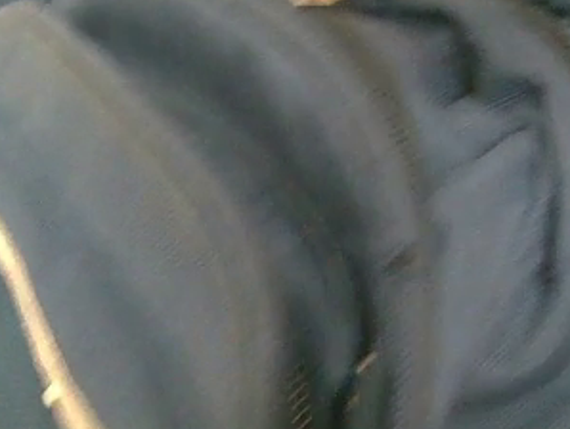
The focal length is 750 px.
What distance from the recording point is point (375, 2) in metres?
0.155

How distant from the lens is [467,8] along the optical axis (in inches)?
6.09

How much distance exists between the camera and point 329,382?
0.138m

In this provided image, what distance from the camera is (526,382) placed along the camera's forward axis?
0.474ft

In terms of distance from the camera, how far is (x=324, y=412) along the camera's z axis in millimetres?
136

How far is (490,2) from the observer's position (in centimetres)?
15.5

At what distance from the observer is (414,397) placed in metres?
0.131
